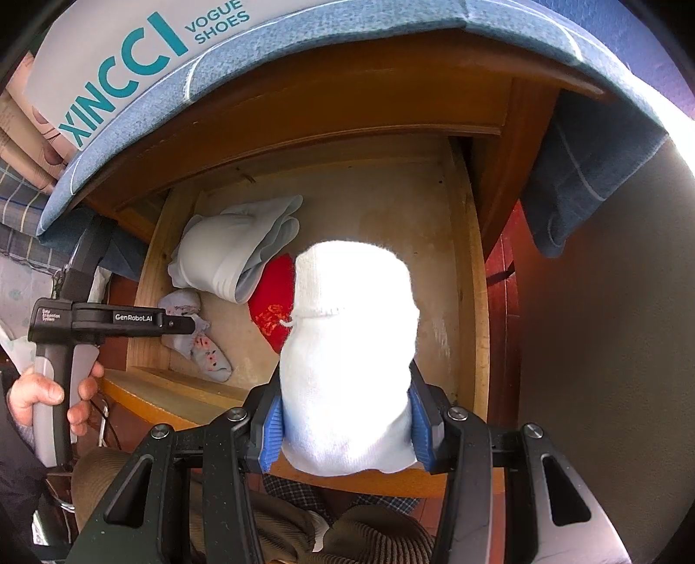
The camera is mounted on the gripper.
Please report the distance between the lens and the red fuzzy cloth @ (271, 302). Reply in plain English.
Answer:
The photo places the red fuzzy cloth @ (271, 302) at a depth of 223mm.
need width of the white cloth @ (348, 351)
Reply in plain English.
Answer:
For the white cloth @ (348, 351), the width is 46mm.
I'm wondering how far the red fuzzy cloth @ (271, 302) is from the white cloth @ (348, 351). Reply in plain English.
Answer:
The estimated distance from the red fuzzy cloth @ (271, 302) to the white cloth @ (348, 351) is 156mm.
